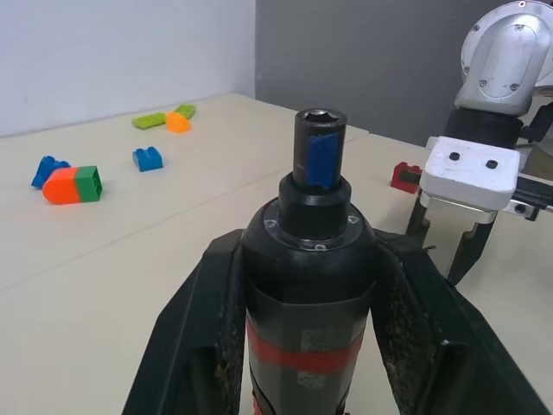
Question: Suppose the orange-and-green brick near (72, 185) got nudged directly away from the orange brick near (177, 123). Would it move to the left or right in the image?
Answer: Left.

Question: Shove the orange brick near (177, 123) away from the orange-and-green brick near (72, 185): does it go right or left in this picture?
Answer: Right.

Question: Is the claim 'the orange-and-green brick near (72, 185) is nearer the camera than the orange brick near (177, 123)' false?
Answer: No.

Question: Suppose a depth-based mist overlay is applied to the picture. Which of the orange-and-green brick near (72, 185) or the orange brick near (177, 123) would be hidden more by the mist?
Answer: The orange brick.

